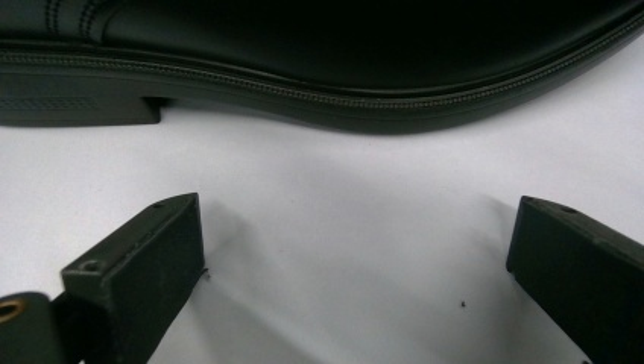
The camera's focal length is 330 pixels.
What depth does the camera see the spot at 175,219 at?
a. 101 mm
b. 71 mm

b. 71 mm

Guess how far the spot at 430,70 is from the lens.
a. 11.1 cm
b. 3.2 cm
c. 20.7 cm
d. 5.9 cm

a. 11.1 cm

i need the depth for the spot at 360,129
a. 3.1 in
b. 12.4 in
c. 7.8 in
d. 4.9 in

d. 4.9 in

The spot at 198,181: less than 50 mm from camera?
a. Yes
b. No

b. No

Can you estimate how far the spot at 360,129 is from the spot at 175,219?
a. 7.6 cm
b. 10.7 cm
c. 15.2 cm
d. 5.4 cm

a. 7.6 cm

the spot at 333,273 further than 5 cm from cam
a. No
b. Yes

b. Yes

